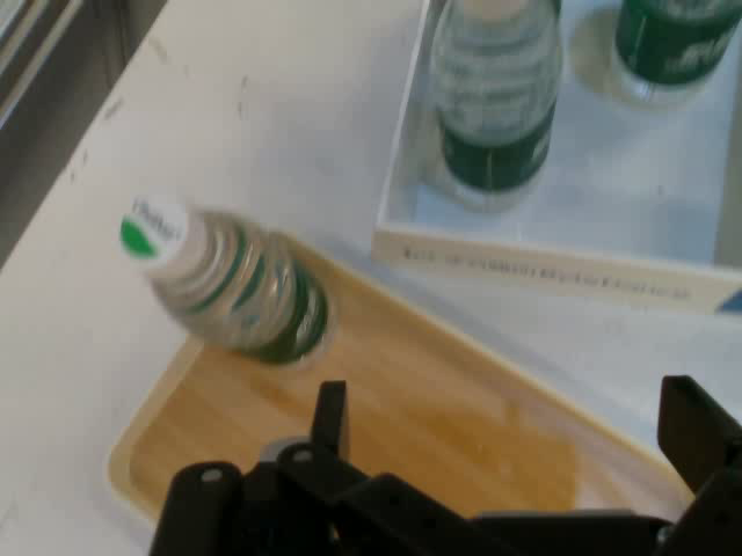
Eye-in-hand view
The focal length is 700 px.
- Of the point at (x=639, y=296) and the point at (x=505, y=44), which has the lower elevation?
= point at (x=639, y=296)
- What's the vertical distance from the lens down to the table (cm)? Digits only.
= 41.7
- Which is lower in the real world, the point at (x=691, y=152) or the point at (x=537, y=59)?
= point at (x=691, y=152)
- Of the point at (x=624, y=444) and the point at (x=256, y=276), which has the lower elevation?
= point at (x=624, y=444)
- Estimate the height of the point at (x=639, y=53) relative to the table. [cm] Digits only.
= 5.8
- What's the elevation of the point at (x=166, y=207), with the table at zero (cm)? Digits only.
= 19.2
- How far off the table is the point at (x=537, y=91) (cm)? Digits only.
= 11.7
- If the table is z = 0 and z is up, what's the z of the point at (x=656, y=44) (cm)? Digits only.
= 7.1
